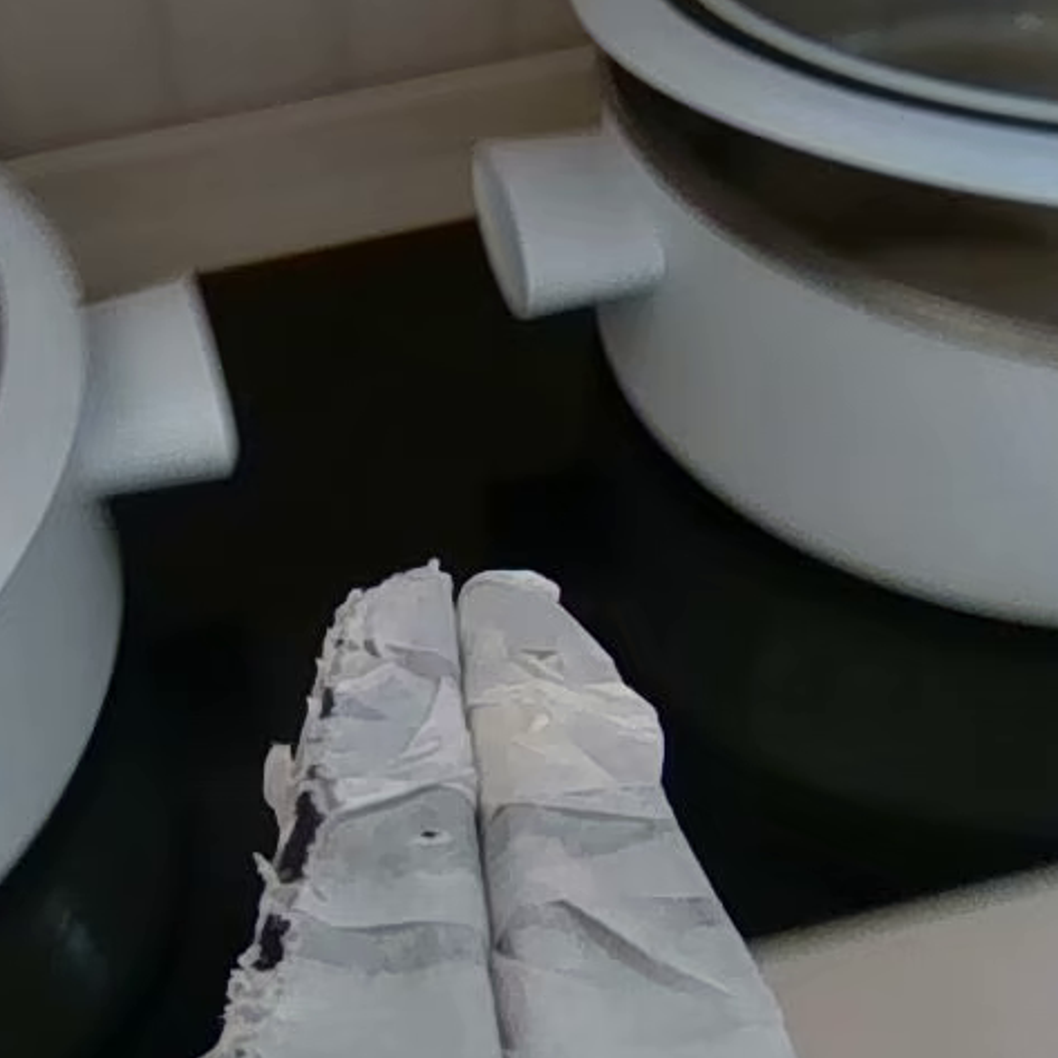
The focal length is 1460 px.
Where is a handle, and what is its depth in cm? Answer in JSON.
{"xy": [555, 184], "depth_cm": 45.4}
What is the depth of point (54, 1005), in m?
0.40
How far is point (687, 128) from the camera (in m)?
0.44
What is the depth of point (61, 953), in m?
0.41
